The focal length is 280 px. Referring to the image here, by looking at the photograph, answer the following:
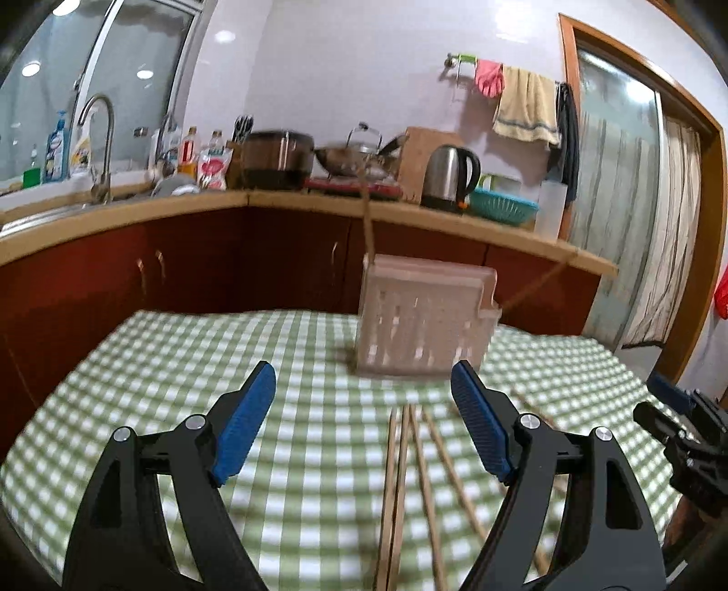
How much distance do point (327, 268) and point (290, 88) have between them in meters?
1.128

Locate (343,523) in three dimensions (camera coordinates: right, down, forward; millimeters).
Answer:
(-17, 181, 165)

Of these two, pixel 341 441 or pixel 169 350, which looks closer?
pixel 341 441

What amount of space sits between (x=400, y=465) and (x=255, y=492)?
134 millimetres

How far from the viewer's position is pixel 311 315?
0.516 meters

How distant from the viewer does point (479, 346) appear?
0.350 m

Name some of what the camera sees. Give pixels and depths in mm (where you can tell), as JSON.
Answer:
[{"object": "pale slotted utensil holder", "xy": [419, 318], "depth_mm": 318}, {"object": "teal basket", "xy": [503, 207], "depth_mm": 860}, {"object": "kettle", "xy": [451, 177], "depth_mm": 813}, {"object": "kitchen counter", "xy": [319, 200], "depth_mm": 738}, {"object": "sink tap", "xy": [106, 180]}, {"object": "green checked tablecloth", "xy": [182, 364], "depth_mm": 308}]

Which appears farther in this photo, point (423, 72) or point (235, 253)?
point (423, 72)

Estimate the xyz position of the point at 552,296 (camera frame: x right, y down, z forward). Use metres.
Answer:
(0.512, 0.009, 0.642)

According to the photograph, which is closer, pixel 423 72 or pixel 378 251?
pixel 378 251

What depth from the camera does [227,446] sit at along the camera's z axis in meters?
0.066

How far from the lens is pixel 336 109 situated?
1.158 m

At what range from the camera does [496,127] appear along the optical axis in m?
0.936

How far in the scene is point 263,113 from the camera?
125.6cm

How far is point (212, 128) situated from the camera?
110.9 centimetres

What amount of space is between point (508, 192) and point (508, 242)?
0.416 meters

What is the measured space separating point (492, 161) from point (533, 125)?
0.265m

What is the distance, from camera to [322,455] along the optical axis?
0.757 ft
